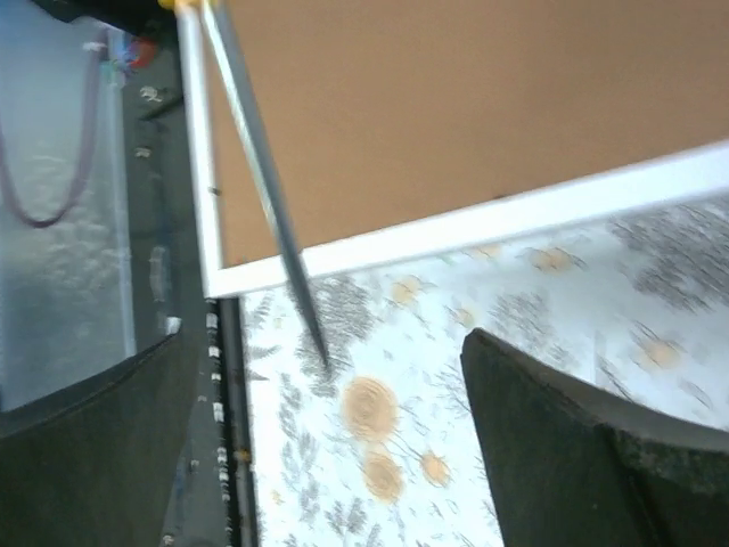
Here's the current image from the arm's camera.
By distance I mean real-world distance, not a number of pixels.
The distance from point (177, 407) to point (197, 475) is 0.323 meters.
The range from the camera to point (396, 227) is 0.278 meters.
Measured in 3D, the distance from point (412, 354) to point (396, 227) is 0.077 meters.
Point (717, 365) is at a depth of 0.217 meters.
When point (177, 407) and point (21, 443) are compared by camera distance, the farther is point (177, 407).
Between point (412, 354) and point (197, 475), the lens is nearest to point (412, 354).
Along the camera's viewing axis, point (158, 268) is 0.436 meters out.
